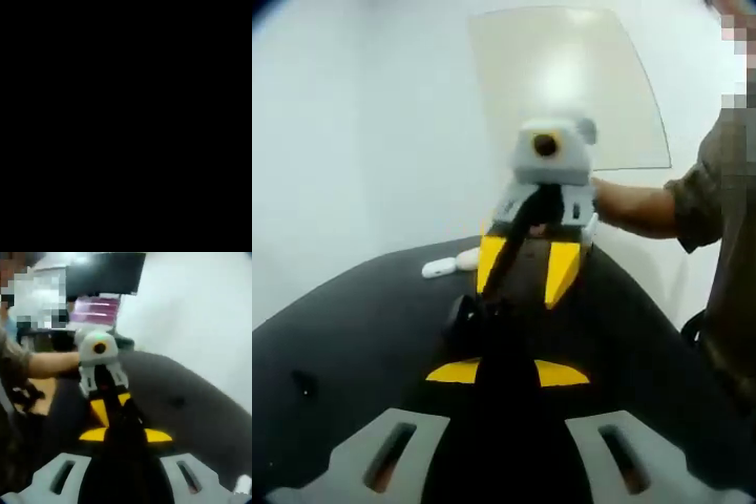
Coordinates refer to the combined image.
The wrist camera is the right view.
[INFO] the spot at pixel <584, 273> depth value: 10 inches.
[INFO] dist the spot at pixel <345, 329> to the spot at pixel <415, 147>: 25 inches.
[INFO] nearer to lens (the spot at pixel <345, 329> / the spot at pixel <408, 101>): The spot at pixel <345, 329>.
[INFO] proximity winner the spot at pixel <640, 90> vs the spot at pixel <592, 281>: The spot at pixel <592, 281>.
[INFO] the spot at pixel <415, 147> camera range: 25 inches.
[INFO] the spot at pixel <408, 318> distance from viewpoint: 9 inches.
